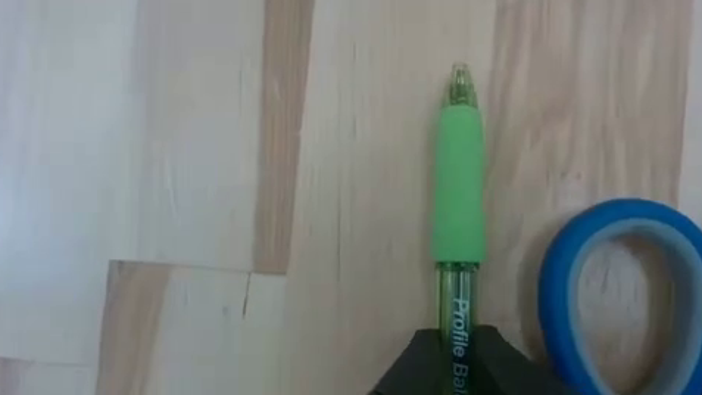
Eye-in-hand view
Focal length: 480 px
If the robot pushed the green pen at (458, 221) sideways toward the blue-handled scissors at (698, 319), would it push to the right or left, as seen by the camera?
right
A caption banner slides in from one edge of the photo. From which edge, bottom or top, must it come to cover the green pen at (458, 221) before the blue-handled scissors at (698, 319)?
top
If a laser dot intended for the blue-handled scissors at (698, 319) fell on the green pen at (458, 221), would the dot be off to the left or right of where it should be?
left
